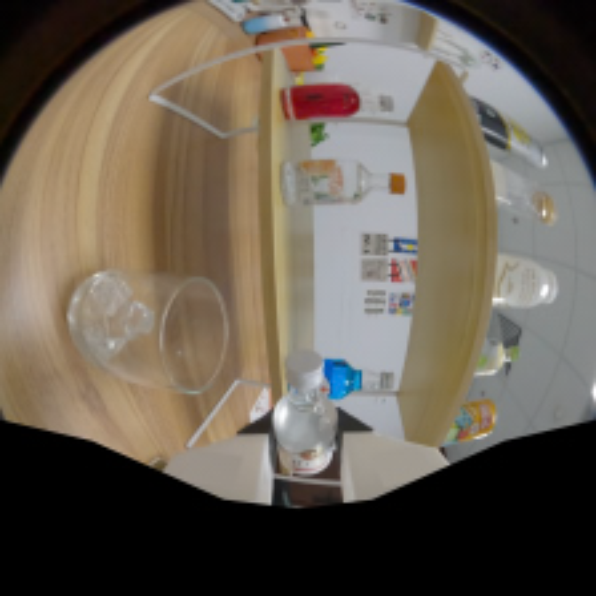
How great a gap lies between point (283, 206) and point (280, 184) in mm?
18

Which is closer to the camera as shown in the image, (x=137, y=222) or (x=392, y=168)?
(x=137, y=222)

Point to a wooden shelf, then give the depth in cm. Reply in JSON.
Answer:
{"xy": [445, 254], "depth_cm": 20.9}

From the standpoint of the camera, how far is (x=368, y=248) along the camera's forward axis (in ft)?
6.160

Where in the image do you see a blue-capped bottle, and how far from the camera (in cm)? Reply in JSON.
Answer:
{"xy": [344, 379], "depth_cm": 19.6}

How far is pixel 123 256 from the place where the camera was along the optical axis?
0.588 feet

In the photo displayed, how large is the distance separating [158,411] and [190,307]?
0.185 metres

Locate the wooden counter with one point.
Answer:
(81,200)

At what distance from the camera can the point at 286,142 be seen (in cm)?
16.9

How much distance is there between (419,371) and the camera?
27.8cm

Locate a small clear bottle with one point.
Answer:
(304,424)

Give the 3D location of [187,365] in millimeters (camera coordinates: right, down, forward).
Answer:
(-68, 41, 127)

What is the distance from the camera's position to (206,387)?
0.114 metres

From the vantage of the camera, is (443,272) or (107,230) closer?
(107,230)

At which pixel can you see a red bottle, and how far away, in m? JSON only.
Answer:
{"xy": [320, 102], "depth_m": 0.140}

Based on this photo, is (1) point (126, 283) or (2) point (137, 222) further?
(2) point (137, 222)

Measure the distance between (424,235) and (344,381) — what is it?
223 millimetres

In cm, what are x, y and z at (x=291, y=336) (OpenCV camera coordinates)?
(-0.6, 3.5, 21.6)

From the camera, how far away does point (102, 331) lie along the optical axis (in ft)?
0.294

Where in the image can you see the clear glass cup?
(147, 325)

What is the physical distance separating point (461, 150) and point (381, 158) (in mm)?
1945

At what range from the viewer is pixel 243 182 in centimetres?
43.6

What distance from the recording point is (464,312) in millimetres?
168
